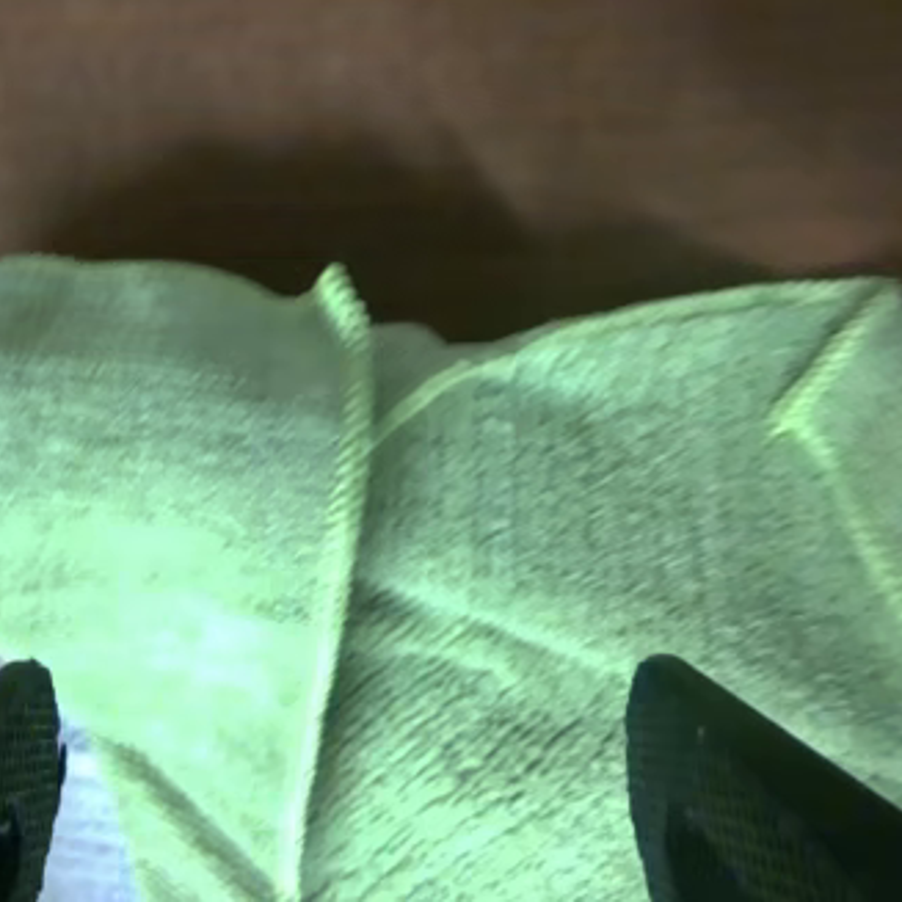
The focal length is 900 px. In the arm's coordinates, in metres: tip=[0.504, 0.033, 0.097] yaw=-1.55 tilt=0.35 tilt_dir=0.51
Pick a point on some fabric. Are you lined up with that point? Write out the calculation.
Fabric: at (343, 539)
Spot straight below the gripper: (398, 542)
Error right in the picture ≈ -0.007 m
Error up in the picture ≈ 0.007 m
Picture right, in the arm's axes = (cos(yaw), sin(yaw)) = (cos(-1.55), sin(-1.55)) = (0.021, -1.000)
Picture up, in the arm's axes = (-sin(yaw), cos(yaw)) = (1.000, 0.021)
Move = error right · picture right + error up · picture up = -0.007 · (0.021, -1.000) + 0.007 · (1.000, 0.021) = (0.007, 0.007) m
Target = tip + move = (0.504, 0.033) + (0.007, 0.007) = (0.511, 0.040) m
Distance to move = √(0.007² + 0.007²) = 0.010 m
Lined up (within 0.02 m)? 0.010 < 0.02, so yes
